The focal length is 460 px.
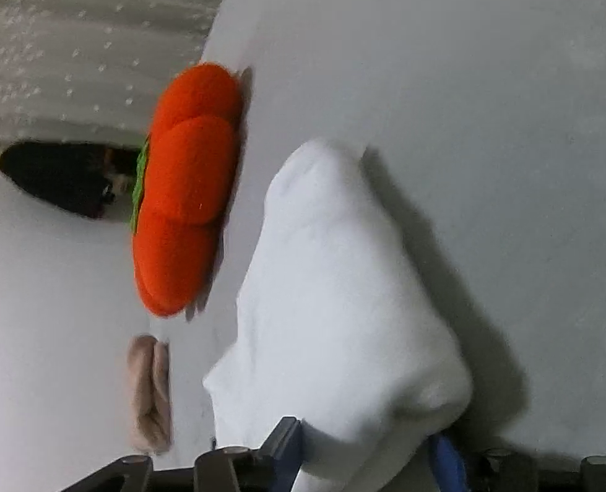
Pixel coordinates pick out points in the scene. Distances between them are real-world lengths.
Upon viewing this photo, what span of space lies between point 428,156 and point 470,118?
2.7cm

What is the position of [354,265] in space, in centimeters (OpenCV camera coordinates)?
(1.7, 0.6, 15.5)

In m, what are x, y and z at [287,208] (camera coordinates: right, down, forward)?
(-0.007, -0.017, 0.206)

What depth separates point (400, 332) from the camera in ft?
0.419

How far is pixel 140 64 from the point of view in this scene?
7.642 ft

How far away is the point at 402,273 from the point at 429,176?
0.053 metres

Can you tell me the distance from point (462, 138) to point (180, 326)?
0.665 meters

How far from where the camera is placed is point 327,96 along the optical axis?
1.009ft

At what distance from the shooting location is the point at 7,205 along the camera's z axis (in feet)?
8.042

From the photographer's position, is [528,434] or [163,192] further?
[163,192]

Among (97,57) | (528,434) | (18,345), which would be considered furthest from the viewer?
(97,57)

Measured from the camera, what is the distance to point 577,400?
10.1 centimetres

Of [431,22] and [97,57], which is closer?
[431,22]

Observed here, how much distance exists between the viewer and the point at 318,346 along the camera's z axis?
149mm

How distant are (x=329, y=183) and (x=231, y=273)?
0.301 m

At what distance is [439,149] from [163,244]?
1.391 ft

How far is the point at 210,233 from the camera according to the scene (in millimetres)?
558

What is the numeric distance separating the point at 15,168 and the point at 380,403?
292.8 cm

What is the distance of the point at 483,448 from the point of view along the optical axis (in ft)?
0.419

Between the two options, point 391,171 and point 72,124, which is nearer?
point 391,171

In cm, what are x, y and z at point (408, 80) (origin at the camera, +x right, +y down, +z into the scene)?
(4.9, -8.3, 21.3)

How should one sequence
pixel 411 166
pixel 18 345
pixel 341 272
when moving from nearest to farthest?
pixel 341 272
pixel 411 166
pixel 18 345

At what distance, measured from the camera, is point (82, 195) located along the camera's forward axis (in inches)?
97.85
